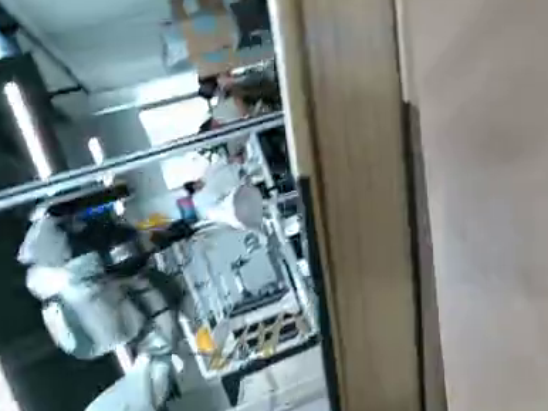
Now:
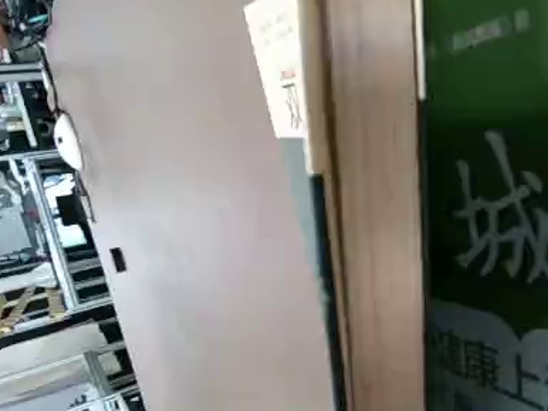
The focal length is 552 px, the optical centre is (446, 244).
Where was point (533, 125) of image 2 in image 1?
out of view
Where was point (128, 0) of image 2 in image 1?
out of view
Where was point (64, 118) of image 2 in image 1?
hidden
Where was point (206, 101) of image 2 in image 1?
[542, 44]
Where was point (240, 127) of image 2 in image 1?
out of view
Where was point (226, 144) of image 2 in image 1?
out of view
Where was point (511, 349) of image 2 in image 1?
out of view
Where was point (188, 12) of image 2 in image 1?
out of view
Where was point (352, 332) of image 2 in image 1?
moved
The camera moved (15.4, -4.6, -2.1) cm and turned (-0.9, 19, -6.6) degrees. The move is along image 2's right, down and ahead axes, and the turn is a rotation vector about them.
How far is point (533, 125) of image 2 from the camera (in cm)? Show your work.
Match in image 1: out of view, so can't triangulate
Depth ≈ 13.3 cm
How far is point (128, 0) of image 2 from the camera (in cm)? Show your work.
Match in image 1: out of view, so can't triangulate
Depth ≈ 60.4 cm
